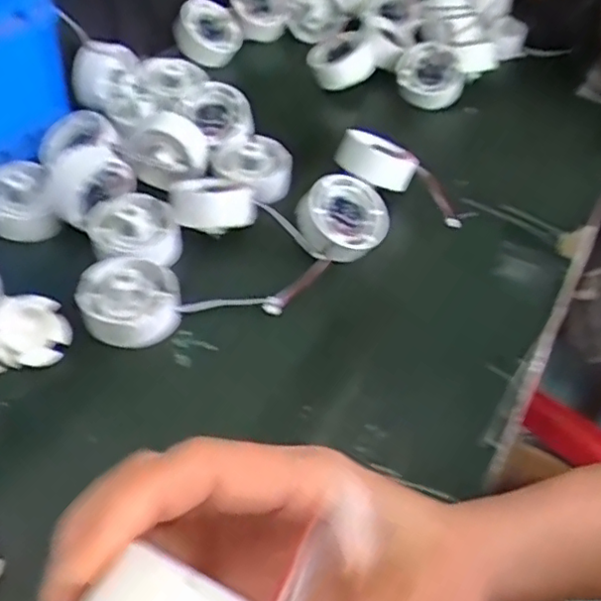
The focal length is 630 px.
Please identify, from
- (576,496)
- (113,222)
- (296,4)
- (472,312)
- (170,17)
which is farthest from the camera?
(296,4)

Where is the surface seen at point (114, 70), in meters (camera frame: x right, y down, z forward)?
(-0.149, -0.184, 0.505)

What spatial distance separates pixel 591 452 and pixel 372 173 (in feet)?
2.64

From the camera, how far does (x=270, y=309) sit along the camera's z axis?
0.40m

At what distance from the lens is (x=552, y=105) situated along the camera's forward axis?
2.070 ft

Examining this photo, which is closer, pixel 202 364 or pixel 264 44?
pixel 202 364

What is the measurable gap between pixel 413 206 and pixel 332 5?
0.28 m

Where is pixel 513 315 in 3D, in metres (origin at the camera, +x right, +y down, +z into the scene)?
(0.159, 0.012, 0.472)

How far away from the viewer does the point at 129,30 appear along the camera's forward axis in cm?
51.9

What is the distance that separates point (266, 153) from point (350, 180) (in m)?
0.08

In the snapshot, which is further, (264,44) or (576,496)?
(264,44)

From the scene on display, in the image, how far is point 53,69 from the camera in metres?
0.46

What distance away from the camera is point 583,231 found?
0.47 m

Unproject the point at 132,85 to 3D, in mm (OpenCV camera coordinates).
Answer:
(-137, -174, 511)

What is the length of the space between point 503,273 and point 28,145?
364 millimetres

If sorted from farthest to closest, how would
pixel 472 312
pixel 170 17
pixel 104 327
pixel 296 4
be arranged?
pixel 296 4 > pixel 170 17 > pixel 472 312 > pixel 104 327

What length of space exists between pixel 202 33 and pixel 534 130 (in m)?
0.39

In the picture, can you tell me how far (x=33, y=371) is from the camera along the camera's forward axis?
362mm

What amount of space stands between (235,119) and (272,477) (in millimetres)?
368

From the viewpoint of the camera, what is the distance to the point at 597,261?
2.509 feet

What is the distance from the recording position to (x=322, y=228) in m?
0.41

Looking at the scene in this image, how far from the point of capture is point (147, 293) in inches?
15.14

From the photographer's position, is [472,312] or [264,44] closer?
[472,312]
